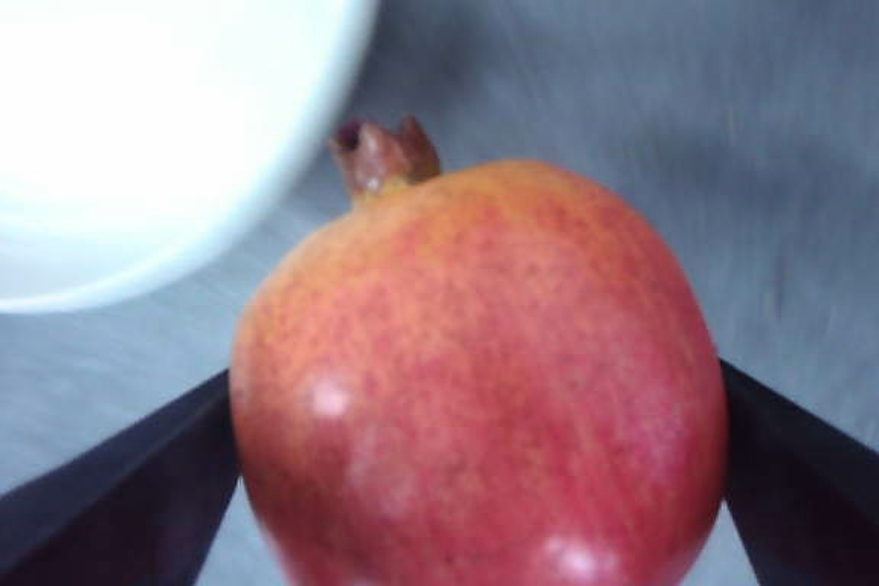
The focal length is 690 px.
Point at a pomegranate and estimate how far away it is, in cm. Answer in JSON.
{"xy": [479, 374], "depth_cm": 7.9}
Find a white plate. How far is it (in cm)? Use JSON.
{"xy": [145, 54], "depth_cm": 17.8}
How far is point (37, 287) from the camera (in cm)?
17.1
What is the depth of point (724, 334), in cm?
18.0
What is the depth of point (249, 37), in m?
0.17
